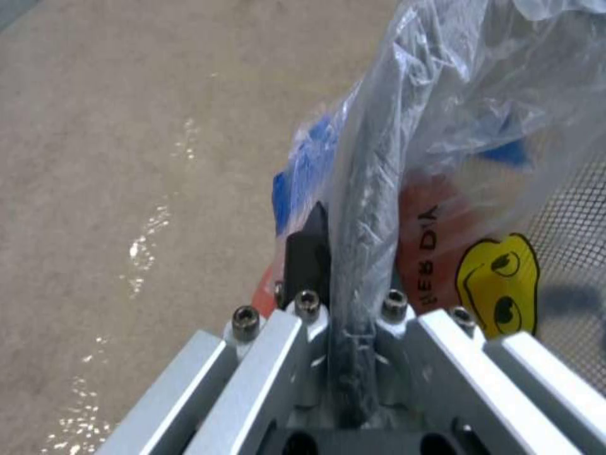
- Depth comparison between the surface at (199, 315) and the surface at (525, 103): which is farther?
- the surface at (199, 315)
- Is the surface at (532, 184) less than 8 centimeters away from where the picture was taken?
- no
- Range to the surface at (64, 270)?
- around 44.8 centimeters
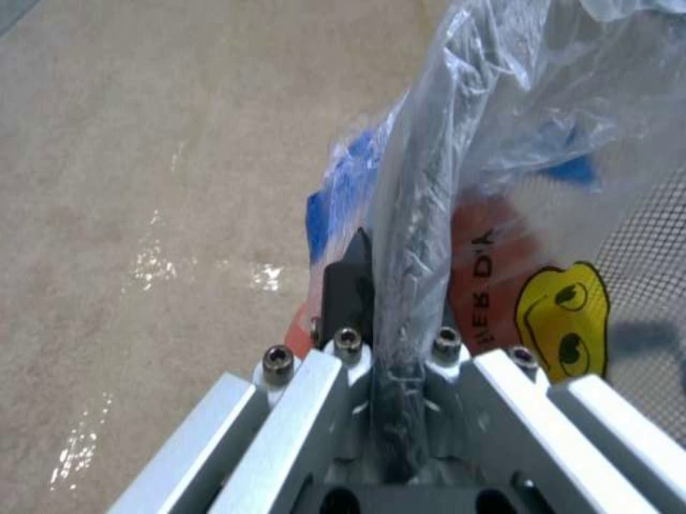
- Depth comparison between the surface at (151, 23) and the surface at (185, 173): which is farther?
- the surface at (151, 23)
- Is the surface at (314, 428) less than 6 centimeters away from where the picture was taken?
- no
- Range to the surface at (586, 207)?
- around 17.3 centimeters
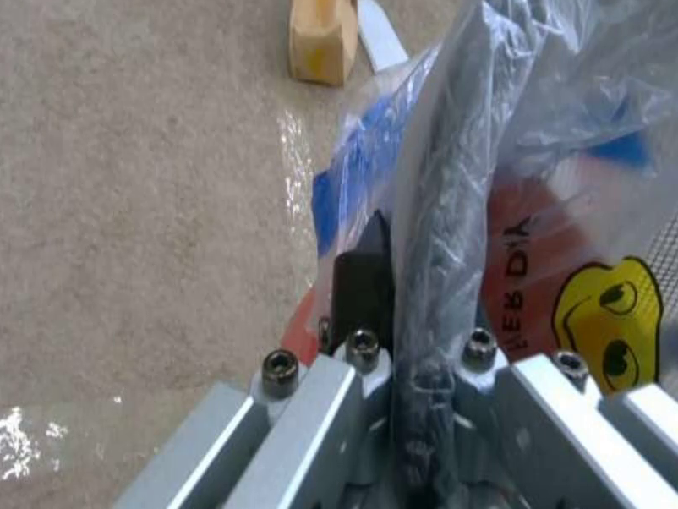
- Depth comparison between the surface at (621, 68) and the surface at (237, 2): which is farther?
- the surface at (237, 2)
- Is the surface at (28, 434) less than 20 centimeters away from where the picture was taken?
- no
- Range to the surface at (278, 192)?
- around 51.9 centimeters
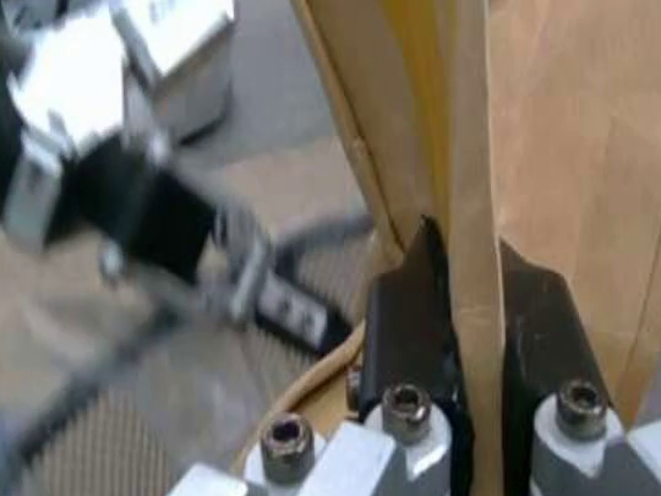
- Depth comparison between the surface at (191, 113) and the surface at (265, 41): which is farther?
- the surface at (265, 41)
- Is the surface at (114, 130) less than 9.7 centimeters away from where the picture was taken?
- no
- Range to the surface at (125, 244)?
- around 21.5 centimeters
